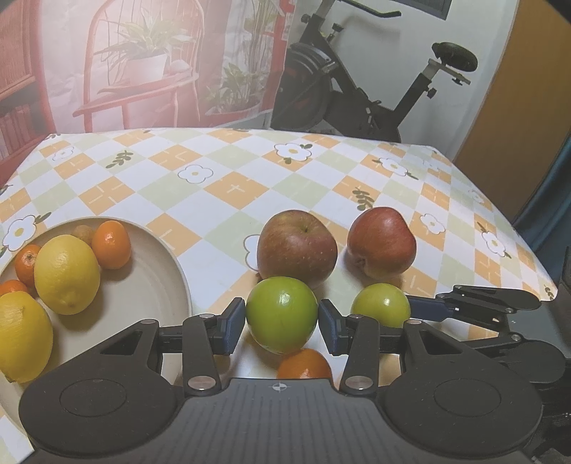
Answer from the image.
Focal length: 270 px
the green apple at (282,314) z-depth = 13.8 centimetres
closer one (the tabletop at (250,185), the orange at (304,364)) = the orange
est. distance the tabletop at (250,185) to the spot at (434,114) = 133.4 centimetres
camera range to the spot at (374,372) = 6.2 centimetres
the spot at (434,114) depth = 113.2 centimetres
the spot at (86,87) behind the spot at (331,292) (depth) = 24.5 centimetres
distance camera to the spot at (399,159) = 45.8 centimetres
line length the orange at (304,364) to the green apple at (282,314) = 3.4 centimetres
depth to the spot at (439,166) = 48.7 centimetres
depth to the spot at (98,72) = 47.7 centimetres
